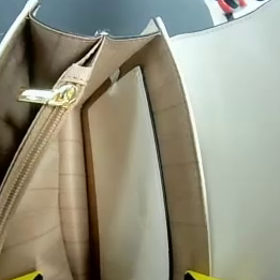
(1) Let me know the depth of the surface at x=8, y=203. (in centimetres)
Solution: It's about 6.9 centimetres away.
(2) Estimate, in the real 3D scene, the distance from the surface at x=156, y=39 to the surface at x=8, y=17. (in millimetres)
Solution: Somewhere around 156 millimetres.
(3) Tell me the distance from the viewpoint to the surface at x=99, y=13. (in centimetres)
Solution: It's 25.4 centimetres away.
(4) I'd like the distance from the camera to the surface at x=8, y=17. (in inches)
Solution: Roughly 7.0 inches from the viewpoint.
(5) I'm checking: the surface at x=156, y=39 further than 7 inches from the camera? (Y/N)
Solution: N.
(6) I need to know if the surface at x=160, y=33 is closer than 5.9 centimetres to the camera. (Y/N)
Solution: N.
